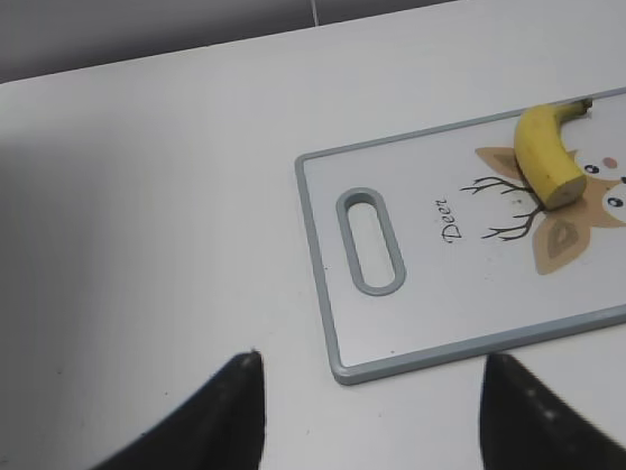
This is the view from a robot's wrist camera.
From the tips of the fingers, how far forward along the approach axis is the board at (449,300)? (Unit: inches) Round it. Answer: 10 in
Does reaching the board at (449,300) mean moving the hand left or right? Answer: Right
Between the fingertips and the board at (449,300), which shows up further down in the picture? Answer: The fingertips
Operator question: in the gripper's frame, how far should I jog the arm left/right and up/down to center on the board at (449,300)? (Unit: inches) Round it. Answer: Right by 2 in, down by 4 in
